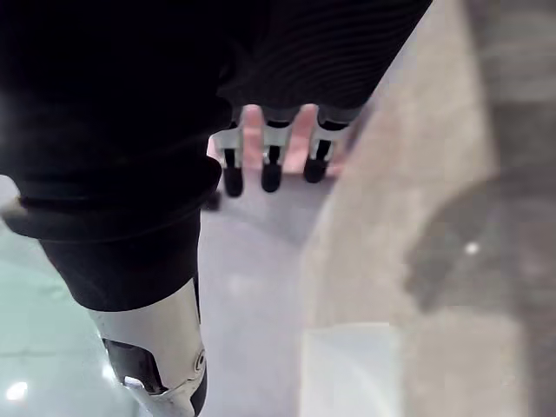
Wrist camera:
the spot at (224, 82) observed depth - 6 centimetres
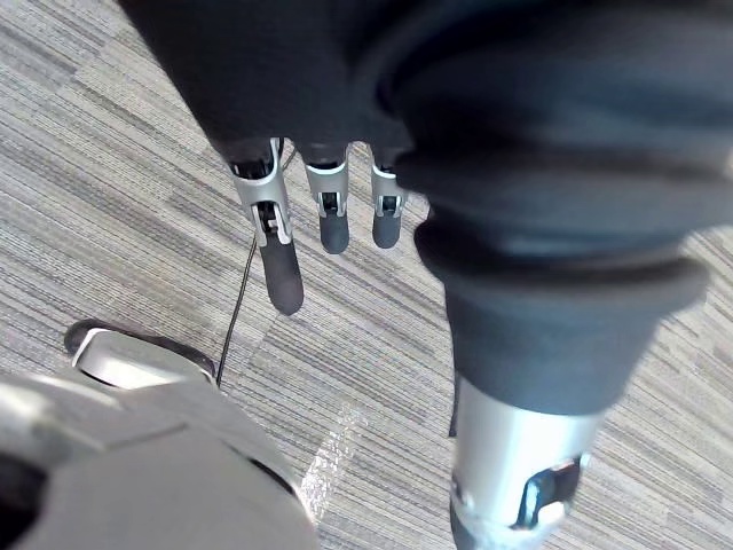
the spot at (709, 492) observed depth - 83 centimetres
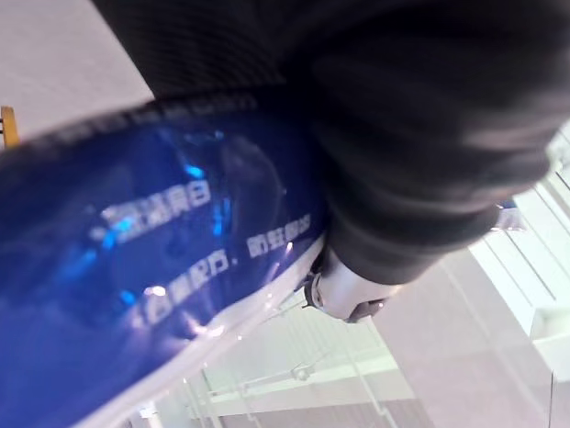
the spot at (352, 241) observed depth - 11 centimetres
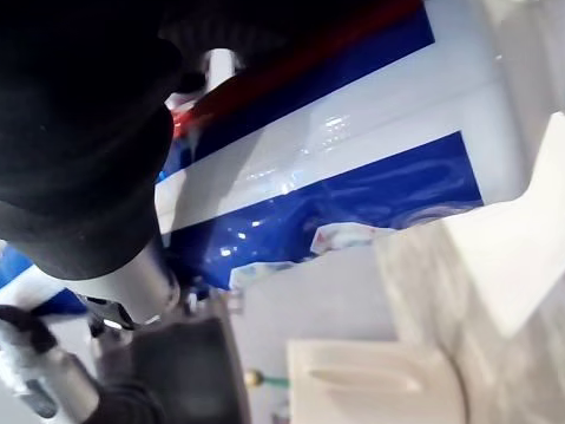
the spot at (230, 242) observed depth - 9 centimetres
